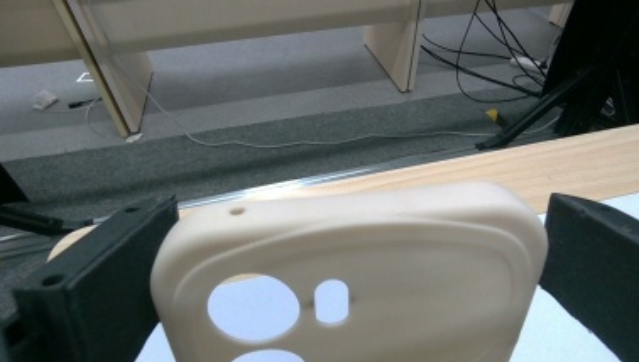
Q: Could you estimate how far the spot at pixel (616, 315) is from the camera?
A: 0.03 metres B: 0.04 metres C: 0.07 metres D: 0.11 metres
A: C
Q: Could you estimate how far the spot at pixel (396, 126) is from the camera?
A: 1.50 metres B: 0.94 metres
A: A
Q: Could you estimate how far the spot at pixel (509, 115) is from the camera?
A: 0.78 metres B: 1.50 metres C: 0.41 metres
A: B
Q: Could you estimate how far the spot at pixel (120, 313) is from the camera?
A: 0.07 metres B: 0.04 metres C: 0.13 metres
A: A
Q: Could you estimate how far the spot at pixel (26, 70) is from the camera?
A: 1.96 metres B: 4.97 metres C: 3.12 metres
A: A
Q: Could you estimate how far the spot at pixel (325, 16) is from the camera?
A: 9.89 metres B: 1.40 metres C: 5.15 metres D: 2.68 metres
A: B
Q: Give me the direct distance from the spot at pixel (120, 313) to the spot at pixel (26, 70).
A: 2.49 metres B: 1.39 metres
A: A
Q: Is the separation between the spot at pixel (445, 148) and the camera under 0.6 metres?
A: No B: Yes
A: A
